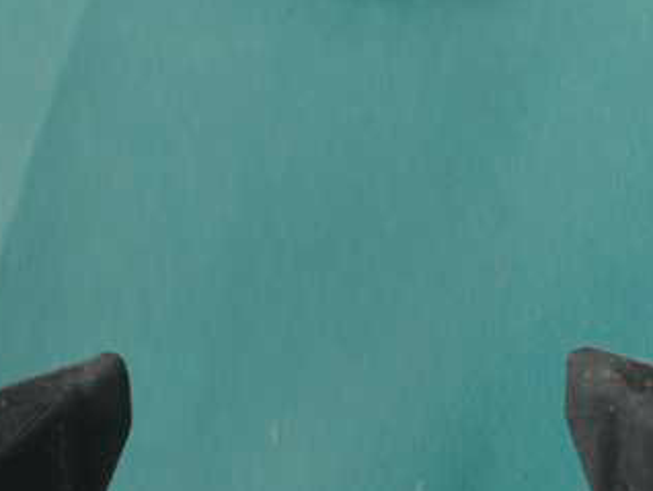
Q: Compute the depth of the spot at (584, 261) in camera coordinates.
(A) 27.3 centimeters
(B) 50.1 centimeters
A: (A)
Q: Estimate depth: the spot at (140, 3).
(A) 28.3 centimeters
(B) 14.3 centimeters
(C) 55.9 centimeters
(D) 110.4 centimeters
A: (A)
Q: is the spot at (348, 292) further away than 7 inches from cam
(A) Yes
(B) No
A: (A)
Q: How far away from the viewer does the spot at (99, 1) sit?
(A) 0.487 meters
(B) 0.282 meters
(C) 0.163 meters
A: (B)
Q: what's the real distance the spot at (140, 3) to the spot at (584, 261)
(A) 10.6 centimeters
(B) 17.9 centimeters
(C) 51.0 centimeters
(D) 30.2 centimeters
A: (A)
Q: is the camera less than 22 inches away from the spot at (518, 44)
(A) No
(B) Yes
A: (B)
